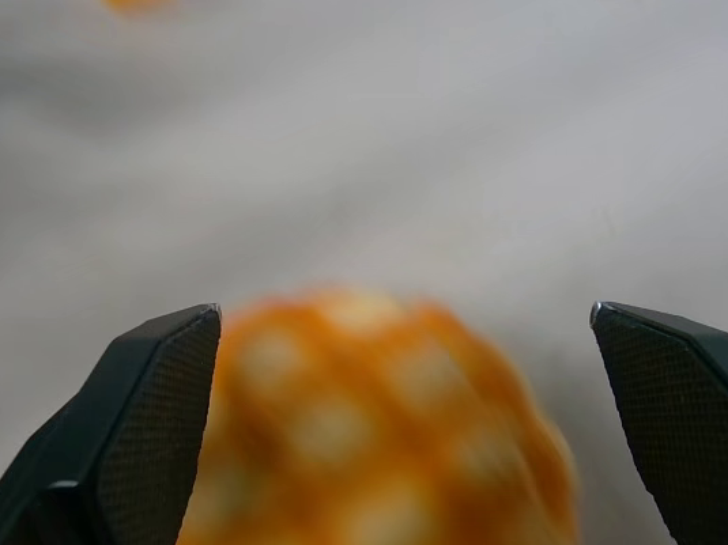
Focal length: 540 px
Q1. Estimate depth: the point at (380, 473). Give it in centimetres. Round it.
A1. 11 cm.

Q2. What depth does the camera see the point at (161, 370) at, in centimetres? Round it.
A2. 7 cm.

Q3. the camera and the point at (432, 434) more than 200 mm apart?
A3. No.

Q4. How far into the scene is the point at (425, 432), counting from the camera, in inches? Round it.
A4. 5 in.

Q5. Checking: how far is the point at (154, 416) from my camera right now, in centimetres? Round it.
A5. 7 cm.

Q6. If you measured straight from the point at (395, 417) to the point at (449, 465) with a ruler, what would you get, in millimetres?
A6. 15 mm.

